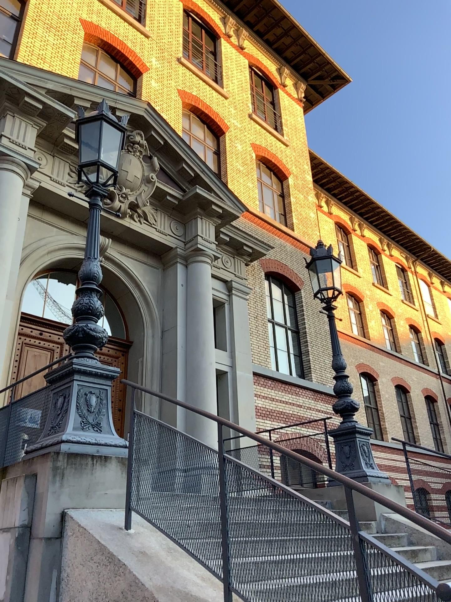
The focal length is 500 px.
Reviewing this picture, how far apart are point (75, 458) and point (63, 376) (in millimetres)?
944

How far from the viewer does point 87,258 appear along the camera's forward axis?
477cm

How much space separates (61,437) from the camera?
12.5ft

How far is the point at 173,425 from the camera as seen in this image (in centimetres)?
334

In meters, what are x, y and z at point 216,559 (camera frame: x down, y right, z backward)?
(1.44, -0.05, -2.72)

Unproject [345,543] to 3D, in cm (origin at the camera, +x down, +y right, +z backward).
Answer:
(101, 49, -204)

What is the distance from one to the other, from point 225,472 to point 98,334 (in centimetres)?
214

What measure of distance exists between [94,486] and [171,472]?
2.59 feet

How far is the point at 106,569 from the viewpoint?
9.64 feet

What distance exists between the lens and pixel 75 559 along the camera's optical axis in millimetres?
3166

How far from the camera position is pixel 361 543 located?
1.93 m

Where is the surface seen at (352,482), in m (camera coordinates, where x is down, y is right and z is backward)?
(0.75, 0.52, -2.01)

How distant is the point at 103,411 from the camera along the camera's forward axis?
4.13m

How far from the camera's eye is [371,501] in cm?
193

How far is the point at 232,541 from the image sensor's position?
2656mm

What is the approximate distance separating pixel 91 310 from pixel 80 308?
137 mm
